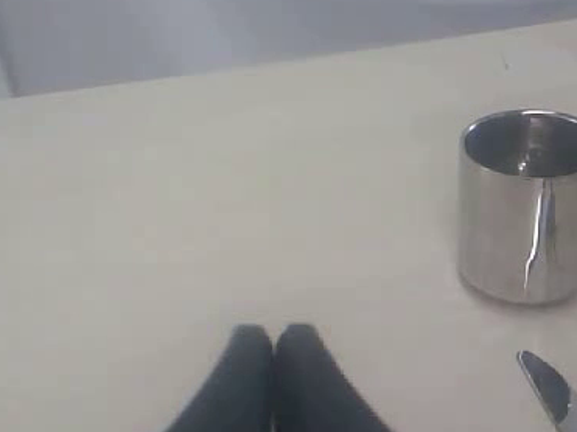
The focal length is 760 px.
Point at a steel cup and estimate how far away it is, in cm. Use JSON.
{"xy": [532, 207], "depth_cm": 33.7}
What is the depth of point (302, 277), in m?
0.41
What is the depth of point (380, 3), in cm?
96.2
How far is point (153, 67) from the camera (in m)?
0.93
